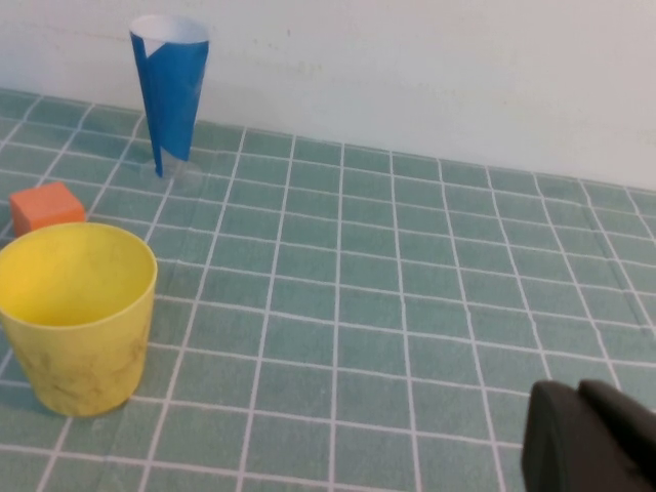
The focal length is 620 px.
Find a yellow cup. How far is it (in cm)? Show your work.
Position in the image: (77, 314)
Edges: (78, 220), (78, 416)
Span in the image = 416 - 220 = 196 px
Real span ≈ 9.3 cm
Depth = focal length * real span / span in the image = 620 * 9.3 / 196 = 29.4 cm
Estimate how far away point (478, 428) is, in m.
0.34
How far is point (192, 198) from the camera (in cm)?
43.9
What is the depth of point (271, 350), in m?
0.35
